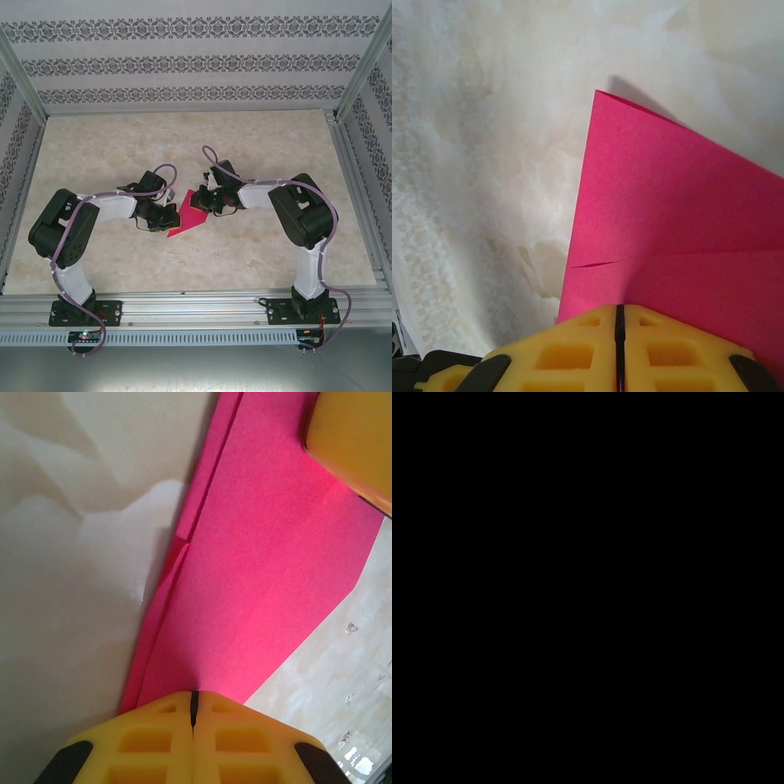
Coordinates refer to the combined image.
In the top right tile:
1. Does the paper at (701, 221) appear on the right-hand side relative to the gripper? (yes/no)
yes
